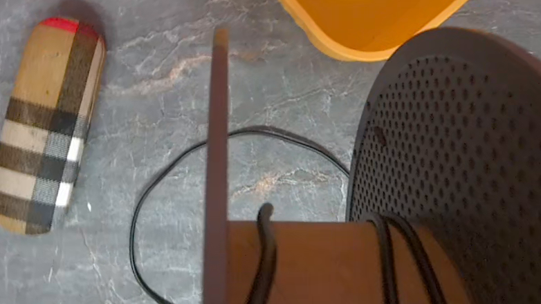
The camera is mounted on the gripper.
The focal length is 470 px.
When adding a border on one side to centre the grey perforated spool, which side is left without a border, left or right?

left

Where would you grab the grey perforated spool, its left or right side, to pull it in toward the middle of the image?

left

